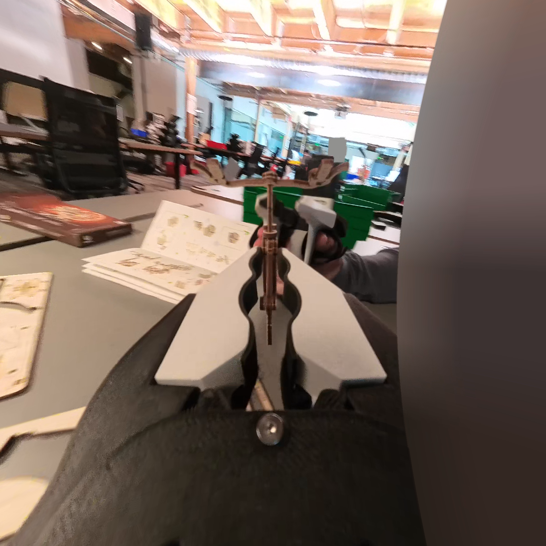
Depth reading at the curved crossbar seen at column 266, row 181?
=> Roughly 12.9 centimetres
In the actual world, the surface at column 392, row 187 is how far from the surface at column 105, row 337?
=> Roughly 259.0 centimetres
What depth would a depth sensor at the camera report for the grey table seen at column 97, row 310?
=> Roughly 22.5 centimetres
